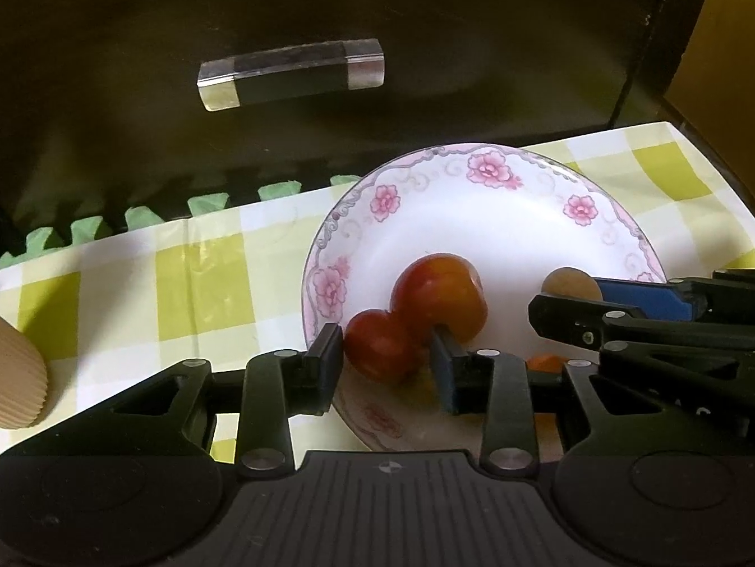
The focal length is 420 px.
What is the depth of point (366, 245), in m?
0.213
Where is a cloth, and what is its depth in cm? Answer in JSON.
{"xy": [165, 286], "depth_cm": 20.9}
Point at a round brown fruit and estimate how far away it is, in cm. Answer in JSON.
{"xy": [570, 286], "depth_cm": 16.7}
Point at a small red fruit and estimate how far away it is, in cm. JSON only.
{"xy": [381, 352], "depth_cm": 16.0}
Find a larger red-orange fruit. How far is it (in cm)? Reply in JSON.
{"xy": [441, 301], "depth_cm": 16.9}
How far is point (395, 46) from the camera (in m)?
0.201
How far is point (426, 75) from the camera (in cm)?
22.0
